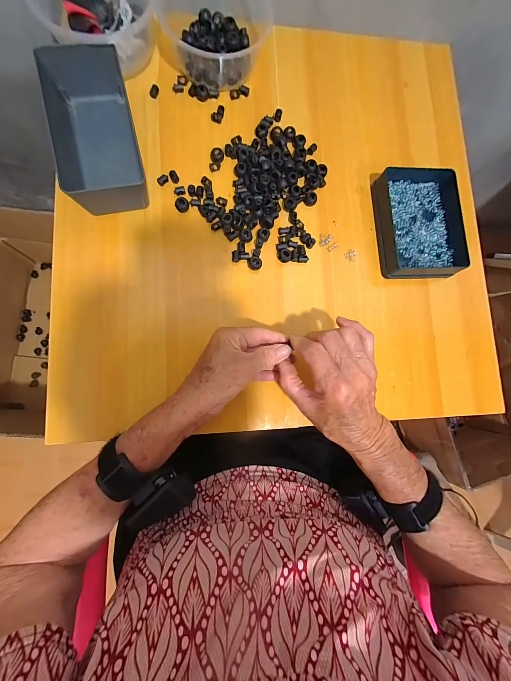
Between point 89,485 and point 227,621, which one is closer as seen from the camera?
point 227,621

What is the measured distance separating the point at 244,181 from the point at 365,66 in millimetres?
295

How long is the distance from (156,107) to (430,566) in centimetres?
65.6

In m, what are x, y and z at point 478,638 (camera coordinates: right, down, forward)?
(0.166, 0.223, 0.187)

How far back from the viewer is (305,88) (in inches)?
16.13

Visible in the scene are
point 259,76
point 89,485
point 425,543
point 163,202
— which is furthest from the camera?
point 259,76

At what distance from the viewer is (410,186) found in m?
0.391

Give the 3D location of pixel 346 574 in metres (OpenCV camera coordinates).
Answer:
(0.077, 0.199, 0.212)

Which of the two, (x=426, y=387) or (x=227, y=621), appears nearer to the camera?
(x=227, y=621)

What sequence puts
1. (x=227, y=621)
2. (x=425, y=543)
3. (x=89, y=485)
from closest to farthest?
1. (x=227, y=621)
2. (x=89, y=485)
3. (x=425, y=543)

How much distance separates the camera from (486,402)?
0.365 metres

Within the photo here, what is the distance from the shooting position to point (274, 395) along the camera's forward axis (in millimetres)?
324

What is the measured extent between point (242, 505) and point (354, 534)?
0.119 meters

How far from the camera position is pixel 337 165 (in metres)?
0.394

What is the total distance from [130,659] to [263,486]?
169 mm

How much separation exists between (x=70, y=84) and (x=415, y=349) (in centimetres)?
57.4

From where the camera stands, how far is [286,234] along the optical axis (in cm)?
36.1

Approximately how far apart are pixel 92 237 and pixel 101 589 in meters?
0.415

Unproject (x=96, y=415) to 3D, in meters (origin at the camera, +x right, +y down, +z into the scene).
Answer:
(-0.187, 0.089, 0.294)

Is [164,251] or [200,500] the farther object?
[164,251]

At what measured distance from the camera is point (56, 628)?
0.176 m

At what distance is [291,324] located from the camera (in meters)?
0.346

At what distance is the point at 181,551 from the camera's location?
231 millimetres
